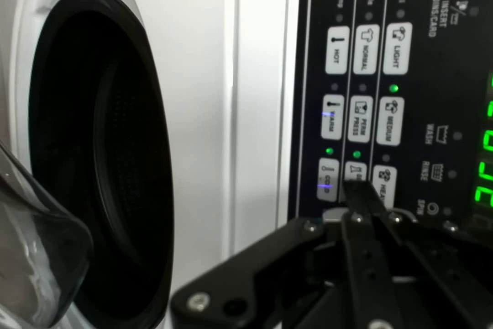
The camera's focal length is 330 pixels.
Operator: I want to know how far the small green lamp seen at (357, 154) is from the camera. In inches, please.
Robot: about 7.4 in
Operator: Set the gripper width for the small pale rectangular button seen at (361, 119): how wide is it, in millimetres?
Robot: about 12 mm
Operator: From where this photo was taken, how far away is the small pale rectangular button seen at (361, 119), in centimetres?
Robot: about 18.6 cm
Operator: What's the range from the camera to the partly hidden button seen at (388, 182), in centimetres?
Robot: about 18.1 cm
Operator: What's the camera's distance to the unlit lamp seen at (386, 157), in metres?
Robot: about 0.180 m
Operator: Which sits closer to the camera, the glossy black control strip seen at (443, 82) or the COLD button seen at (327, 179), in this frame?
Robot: the glossy black control strip
